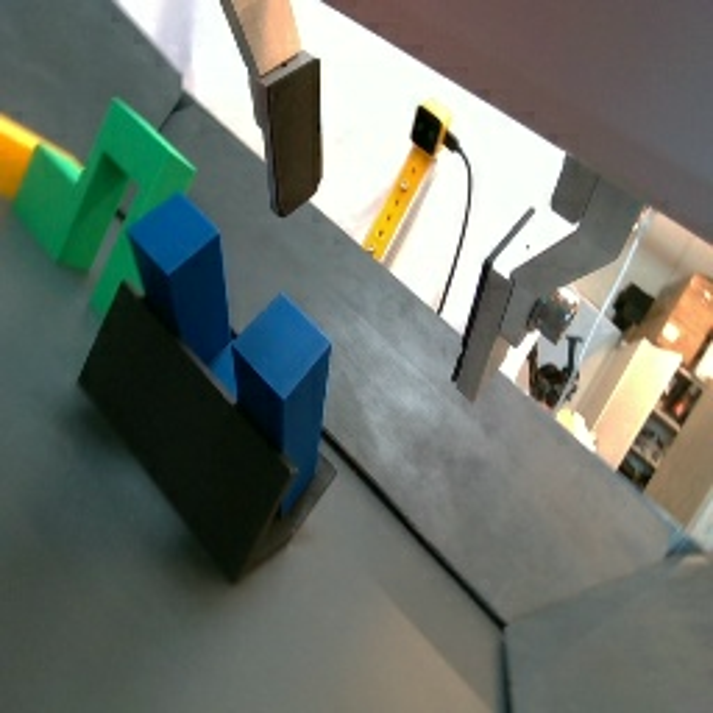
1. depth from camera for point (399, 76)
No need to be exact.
Approx. 25 in.
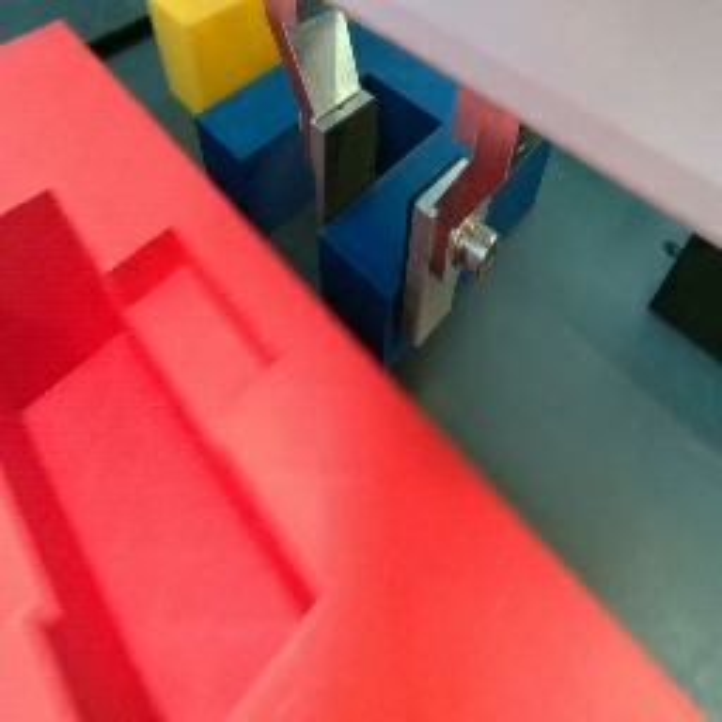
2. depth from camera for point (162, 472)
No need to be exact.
Approx. 5 in.
